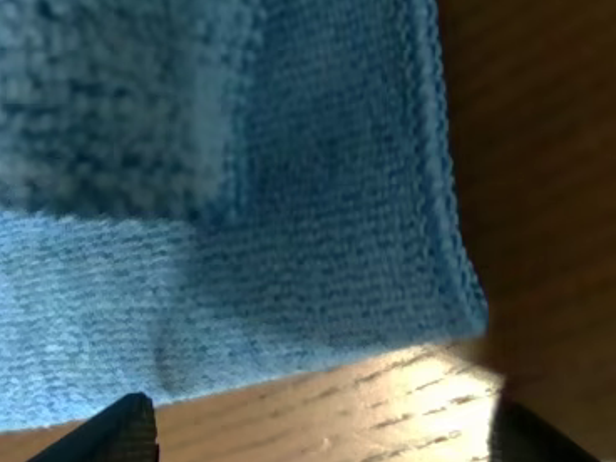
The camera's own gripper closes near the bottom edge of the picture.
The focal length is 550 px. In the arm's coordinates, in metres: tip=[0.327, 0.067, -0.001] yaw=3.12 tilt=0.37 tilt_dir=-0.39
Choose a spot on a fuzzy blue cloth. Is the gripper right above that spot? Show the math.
Fuzzy blue cloth: at (258, 263)
Where the gripper would land: (343, 404)
Offset right in the picture ~ -0.012 m
Offset up in the picture ~ 0.031 m
Picture right, in the arm's axes = (cos(yaw), sin(yaw)) = (cos(3.12), sin(3.12)) = (-1.000, 0.022)
Picture up, in the arm's axes = (-sin(yaw), cos(yaw)) = (-0.022, -1.000)
Move = offset right * picture right + offset up * picture up = -0.012 * (-1.000, 0.022) + 0.031 * (-0.022, -1.000) = (0.011, -0.031) m
Goal = tip + move = (0.327, 0.067) + (0.011, -0.031) = (0.338, 0.036) m
Length of the move = sqrt(0.011**2 + (-0.031)**2) = 0.033 m
Lined up (within 0.02 m)? 0.033 >= 0.02, so no
